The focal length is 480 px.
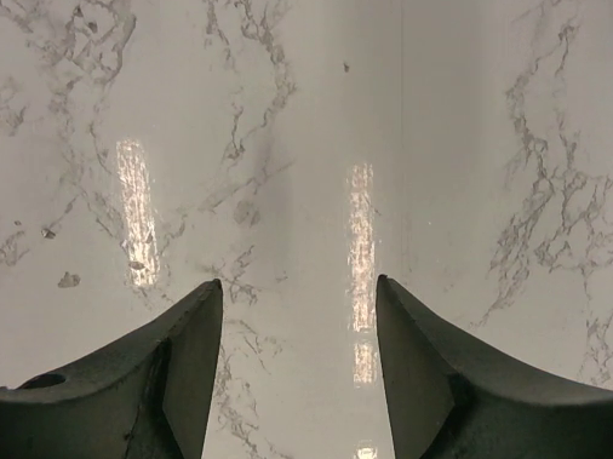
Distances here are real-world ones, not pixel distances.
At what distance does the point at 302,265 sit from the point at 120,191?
95 mm

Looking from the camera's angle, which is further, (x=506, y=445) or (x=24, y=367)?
(x=24, y=367)

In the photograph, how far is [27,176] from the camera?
219mm

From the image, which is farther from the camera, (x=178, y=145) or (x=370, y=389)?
(x=370, y=389)

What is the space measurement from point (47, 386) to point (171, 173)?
16.6 cm

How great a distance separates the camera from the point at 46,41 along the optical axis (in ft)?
0.69

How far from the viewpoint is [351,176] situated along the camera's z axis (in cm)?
23.6

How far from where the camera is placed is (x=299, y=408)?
0.26m

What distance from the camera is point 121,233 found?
0.23 metres

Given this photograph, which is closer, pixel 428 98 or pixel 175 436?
pixel 175 436

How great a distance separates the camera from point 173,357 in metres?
0.09

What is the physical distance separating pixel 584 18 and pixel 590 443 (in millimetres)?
252

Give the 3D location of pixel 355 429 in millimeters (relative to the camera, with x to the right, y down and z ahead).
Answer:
(27, 112, 265)

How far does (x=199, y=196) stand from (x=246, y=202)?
0.075 ft

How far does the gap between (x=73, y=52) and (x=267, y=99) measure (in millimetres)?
89

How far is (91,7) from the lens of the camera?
0.21 metres

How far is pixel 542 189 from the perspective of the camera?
24.9cm

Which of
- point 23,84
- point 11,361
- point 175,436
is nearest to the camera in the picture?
point 175,436

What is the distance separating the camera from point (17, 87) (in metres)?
0.21

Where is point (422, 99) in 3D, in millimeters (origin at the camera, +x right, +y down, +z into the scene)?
(57, -63, 233)

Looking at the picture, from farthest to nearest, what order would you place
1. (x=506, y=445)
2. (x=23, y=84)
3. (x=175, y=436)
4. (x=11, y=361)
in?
(x=11, y=361) → (x=23, y=84) → (x=175, y=436) → (x=506, y=445)

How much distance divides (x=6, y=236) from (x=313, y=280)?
14.9 centimetres

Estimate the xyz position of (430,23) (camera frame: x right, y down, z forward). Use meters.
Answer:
(0.059, -0.098, 0.226)
